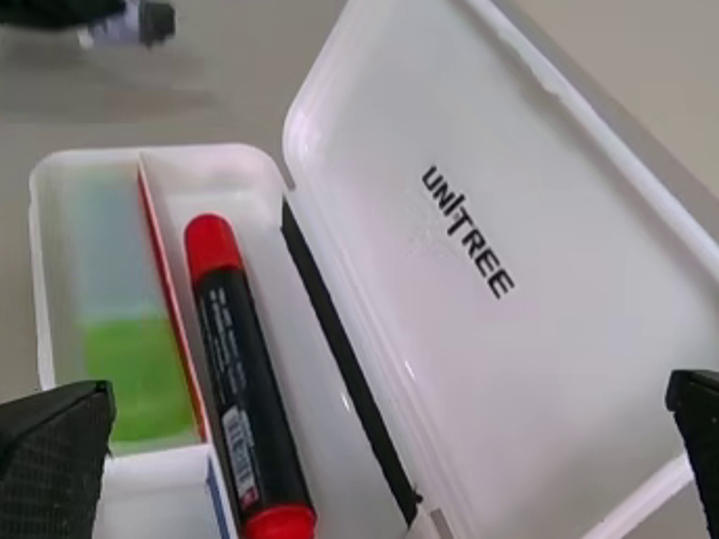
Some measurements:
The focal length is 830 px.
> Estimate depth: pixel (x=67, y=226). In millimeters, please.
about 263 mm
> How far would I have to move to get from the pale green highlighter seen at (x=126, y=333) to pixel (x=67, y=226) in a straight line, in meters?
about 0.059 m
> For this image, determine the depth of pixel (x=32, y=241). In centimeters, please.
about 25.7 cm
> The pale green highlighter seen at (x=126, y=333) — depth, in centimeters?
about 22.3 cm
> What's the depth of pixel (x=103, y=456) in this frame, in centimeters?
about 9.6 cm
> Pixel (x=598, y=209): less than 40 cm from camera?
yep
